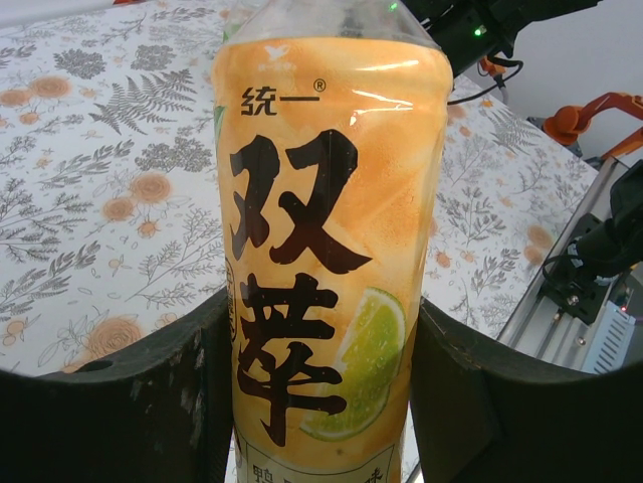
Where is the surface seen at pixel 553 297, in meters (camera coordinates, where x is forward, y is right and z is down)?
(0.484, 0.292, 0.068)

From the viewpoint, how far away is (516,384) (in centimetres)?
5.4

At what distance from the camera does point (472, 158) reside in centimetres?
60.7

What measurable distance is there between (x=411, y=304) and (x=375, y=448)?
39 mm

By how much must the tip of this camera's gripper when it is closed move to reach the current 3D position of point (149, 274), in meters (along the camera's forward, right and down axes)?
(0.224, -0.162, 0.011)

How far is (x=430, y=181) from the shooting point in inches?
3.62

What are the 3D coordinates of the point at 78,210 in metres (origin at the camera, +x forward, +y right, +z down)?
(0.391, -0.239, -0.032)

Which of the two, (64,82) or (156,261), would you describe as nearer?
(156,261)

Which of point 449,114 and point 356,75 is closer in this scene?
point 356,75

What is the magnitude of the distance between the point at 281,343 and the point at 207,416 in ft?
0.09

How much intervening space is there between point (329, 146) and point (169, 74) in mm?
544

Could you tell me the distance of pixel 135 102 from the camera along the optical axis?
0.49 meters

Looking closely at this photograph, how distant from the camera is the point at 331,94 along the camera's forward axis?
0.08 meters

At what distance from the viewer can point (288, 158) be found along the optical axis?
0.08 meters

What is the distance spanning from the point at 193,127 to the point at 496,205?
428 millimetres

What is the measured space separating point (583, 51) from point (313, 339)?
2.683ft

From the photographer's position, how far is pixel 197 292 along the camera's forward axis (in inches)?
14.79

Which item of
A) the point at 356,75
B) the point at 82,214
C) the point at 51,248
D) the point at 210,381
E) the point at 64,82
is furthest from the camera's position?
the point at 64,82

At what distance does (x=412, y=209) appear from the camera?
8.9cm

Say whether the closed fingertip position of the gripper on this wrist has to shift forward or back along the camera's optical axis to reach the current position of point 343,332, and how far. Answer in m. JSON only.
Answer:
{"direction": "back", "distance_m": 0.059}

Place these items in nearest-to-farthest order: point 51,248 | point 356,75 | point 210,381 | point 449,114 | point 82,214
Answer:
1. point 356,75
2. point 210,381
3. point 51,248
4. point 82,214
5. point 449,114

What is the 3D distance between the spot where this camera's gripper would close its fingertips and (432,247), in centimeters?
36.3

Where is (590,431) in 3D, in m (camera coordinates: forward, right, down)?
(0.044, 0.031, 0.021)

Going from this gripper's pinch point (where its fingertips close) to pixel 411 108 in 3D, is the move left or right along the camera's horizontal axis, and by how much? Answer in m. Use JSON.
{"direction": "right", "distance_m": 0.018}

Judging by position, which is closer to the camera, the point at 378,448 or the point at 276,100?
the point at 276,100

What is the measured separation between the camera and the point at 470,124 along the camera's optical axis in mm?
659

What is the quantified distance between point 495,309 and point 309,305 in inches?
16.82
